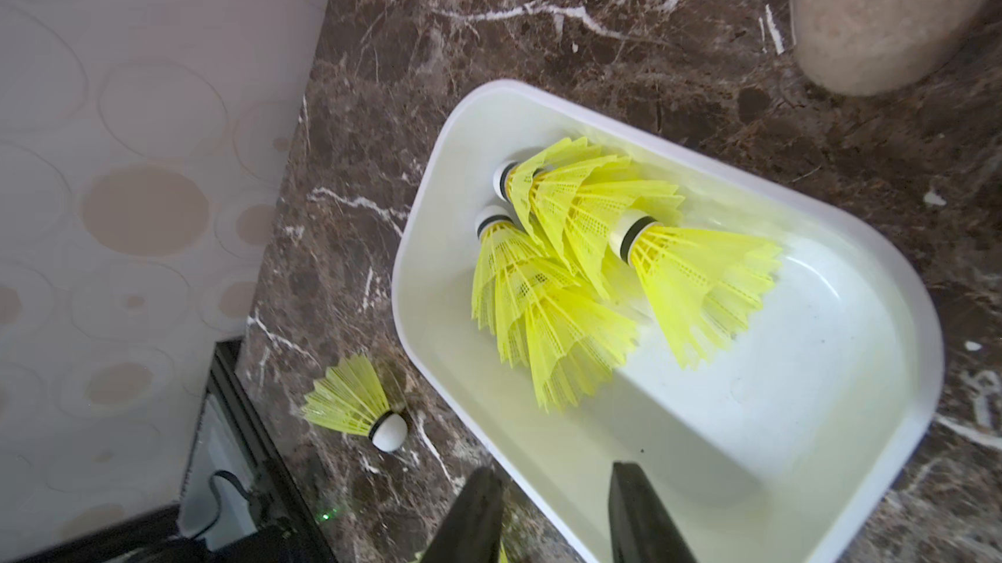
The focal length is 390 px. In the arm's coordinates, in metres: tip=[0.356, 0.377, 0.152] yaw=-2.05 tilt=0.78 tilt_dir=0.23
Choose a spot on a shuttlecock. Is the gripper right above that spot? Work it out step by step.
Shuttlecock: pixel (345, 405)
Spot straight below the gripper: (696, 387)
Error right in the picture ≈ -0.270 m
Error up in the picture ≈ -0.039 m
Picture right, in the arm's axes = (cos(yaw), sin(yaw)) = (cos(-2.05), sin(-2.05)) = (-0.461, -0.887)
Picture up, in the arm's axes = (-sin(yaw), cos(yaw)) = (0.887, -0.461)
Move = error right · picture right + error up · picture up = -0.270 · (-0.461, -0.887) + (-0.039) · (0.887, -0.461) = (0.090, 0.257) m
New position = tip + move = (0.356, 0.377) + (0.090, 0.257) = (0.446, 0.634) m
Distance to move = √(0.090² + 0.257²) = 0.272 m
Lined up (within 0.02 m)? 0.272 ≥ 0.02, so no
